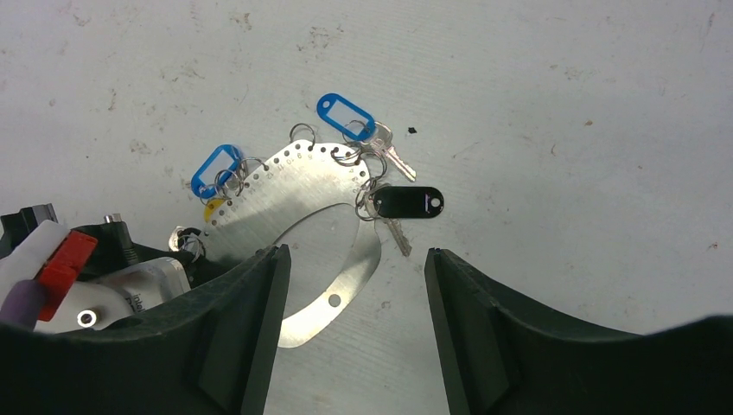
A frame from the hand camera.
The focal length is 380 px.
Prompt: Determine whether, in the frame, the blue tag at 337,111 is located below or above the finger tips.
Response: Above

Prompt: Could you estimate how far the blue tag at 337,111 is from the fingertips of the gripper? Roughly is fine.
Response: About 16 centimeters

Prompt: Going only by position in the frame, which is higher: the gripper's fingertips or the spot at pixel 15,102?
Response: The spot at pixel 15,102

